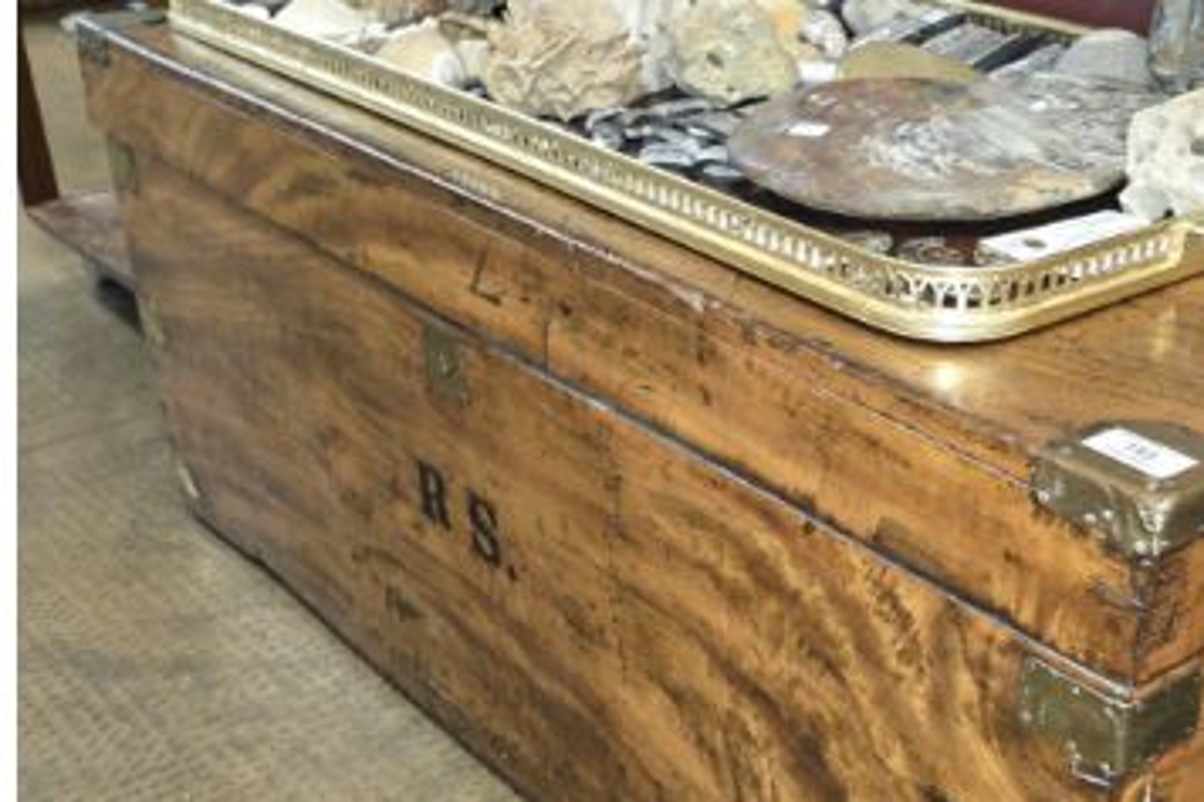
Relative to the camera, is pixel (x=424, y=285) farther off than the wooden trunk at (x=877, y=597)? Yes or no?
Yes.
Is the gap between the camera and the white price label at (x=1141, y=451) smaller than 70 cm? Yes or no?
No.
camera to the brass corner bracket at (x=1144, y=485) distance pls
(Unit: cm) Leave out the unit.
127.1
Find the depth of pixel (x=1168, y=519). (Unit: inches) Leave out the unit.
49.9
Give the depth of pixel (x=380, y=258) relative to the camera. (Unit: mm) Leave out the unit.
1756
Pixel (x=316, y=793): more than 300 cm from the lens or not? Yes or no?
No.
